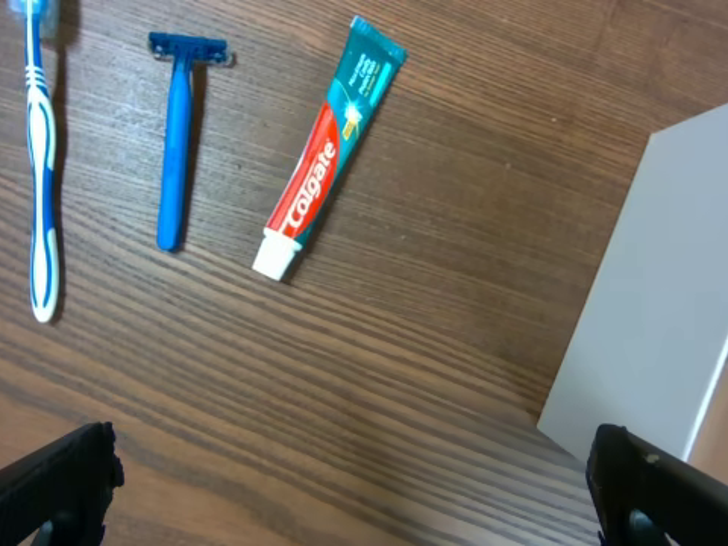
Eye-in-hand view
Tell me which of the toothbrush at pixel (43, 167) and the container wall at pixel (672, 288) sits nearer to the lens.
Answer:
the container wall
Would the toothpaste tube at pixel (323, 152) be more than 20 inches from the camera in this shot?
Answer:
no
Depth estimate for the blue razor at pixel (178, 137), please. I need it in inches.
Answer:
9.8 inches
